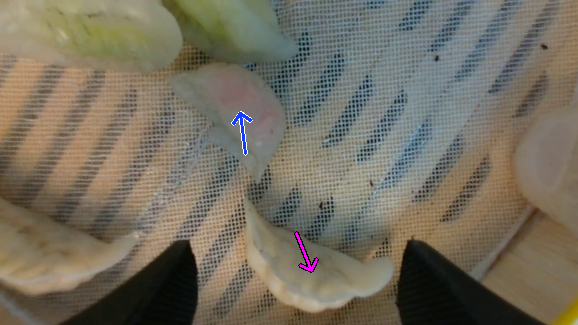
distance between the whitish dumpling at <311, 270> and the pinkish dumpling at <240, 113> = 58 mm
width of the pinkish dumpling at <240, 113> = 25 mm
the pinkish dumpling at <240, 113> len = 36 mm
